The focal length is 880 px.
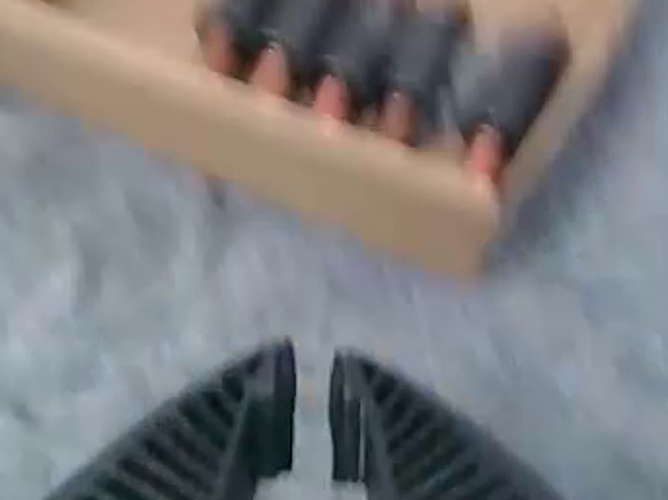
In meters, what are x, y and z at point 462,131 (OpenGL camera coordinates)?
(0.034, 0.032, -0.232)

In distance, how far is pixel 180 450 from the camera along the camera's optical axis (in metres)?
0.107

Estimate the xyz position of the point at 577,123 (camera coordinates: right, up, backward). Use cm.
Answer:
(6.8, 3.5, -23.9)

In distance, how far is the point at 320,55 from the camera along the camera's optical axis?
0.240m

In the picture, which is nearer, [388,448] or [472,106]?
[388,448]

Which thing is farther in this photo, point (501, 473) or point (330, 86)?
point (330, 86)

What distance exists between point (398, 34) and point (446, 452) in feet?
0.511

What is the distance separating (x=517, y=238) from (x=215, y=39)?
0.336 feet

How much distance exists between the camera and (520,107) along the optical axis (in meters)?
0.223

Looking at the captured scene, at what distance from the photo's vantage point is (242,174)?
0.222 m

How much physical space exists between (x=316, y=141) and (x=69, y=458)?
8.7 cm

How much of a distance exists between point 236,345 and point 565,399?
77mm

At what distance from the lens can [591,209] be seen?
22.4cm

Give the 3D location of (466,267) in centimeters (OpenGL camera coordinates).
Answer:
(3.2, -0.4, -20.8)

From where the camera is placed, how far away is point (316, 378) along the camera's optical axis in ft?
0.666

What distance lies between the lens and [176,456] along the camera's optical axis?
106 millimetres

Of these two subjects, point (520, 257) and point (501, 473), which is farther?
point (520, 257)

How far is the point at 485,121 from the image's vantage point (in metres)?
0.225

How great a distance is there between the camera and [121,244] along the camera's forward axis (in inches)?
8.76

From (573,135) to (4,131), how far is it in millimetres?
155

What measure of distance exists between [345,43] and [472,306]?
0.082 metres
